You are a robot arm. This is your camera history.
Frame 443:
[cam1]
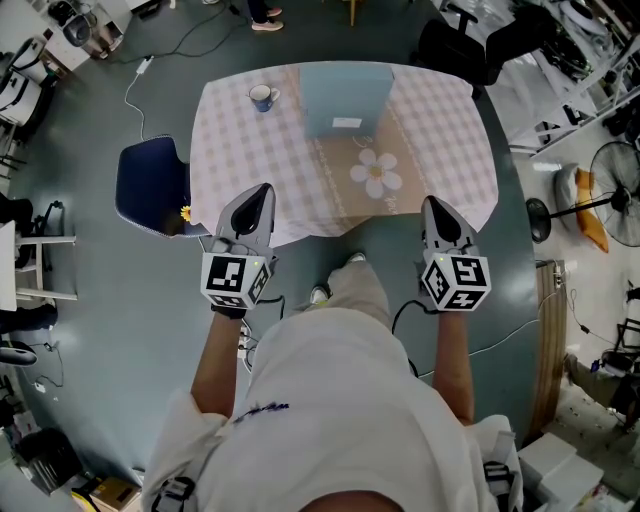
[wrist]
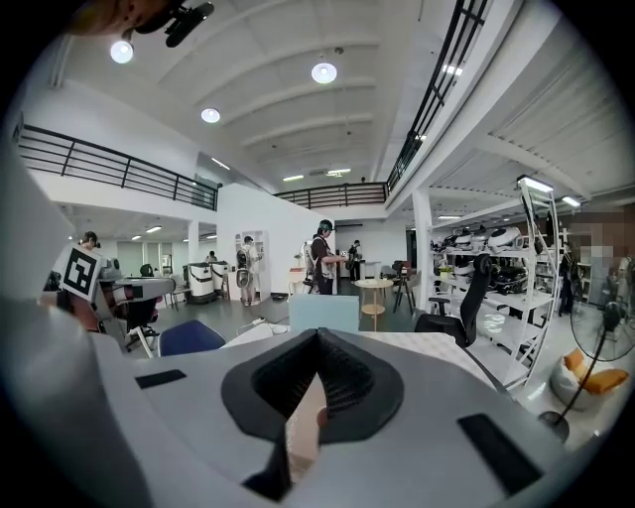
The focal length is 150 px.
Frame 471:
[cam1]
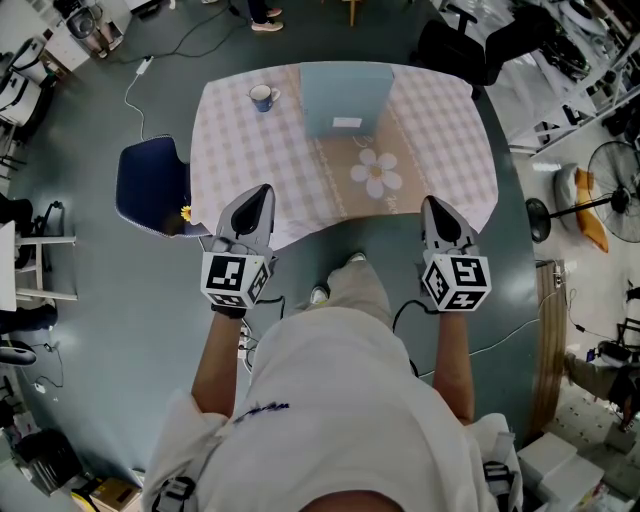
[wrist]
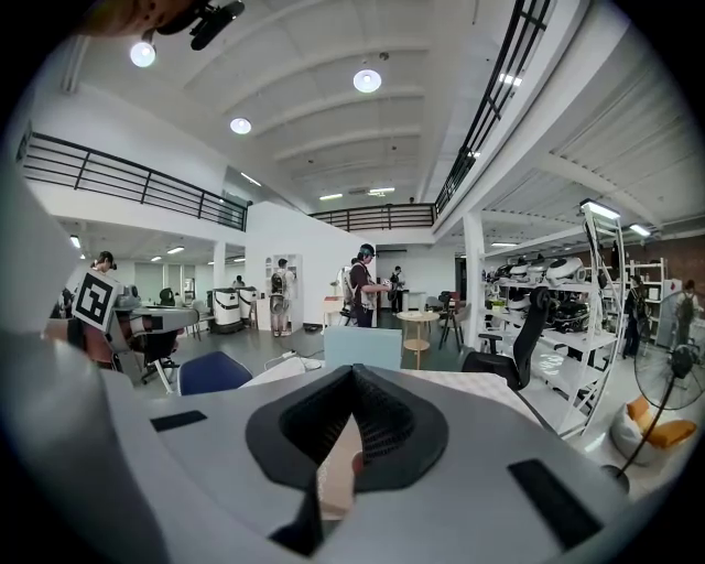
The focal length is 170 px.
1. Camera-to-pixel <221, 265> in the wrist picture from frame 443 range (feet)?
Looks like 12.9 feet.
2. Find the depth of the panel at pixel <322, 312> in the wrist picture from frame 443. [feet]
Somewhere near 1.5 feet.
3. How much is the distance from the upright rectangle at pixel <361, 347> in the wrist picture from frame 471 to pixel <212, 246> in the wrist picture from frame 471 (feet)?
My estimate is 19.3 feet.
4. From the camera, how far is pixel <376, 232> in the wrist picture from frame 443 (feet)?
The depth is 18.6 feet.
